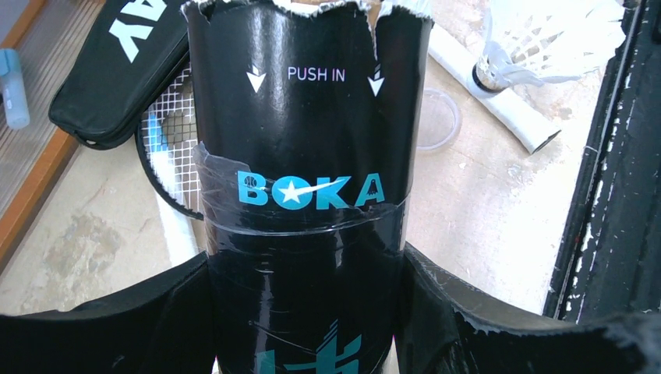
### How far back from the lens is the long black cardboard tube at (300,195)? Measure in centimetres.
7.7

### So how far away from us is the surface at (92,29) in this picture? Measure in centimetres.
35.7

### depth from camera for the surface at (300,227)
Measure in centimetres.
7.9

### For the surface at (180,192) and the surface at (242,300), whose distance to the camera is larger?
surface at (180,192)

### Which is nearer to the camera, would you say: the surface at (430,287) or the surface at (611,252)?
surface at (430,287)

